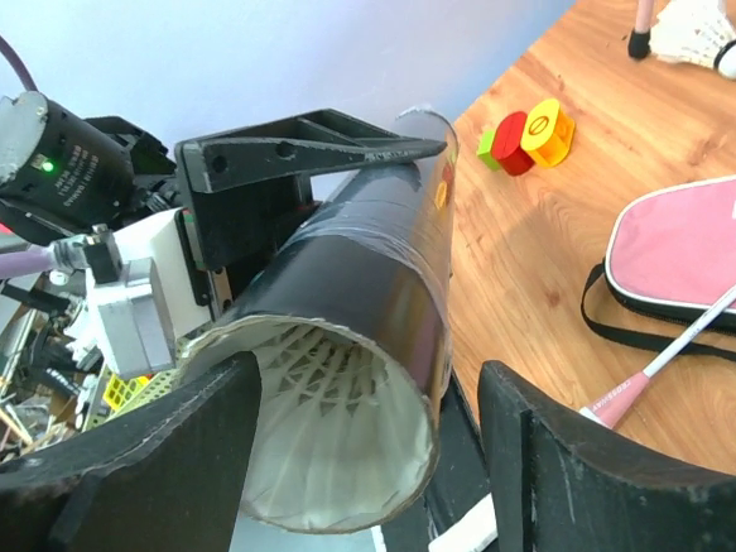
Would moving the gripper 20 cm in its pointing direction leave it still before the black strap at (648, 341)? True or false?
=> False
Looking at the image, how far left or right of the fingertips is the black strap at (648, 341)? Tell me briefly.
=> Should be 19.5 cm to the right.
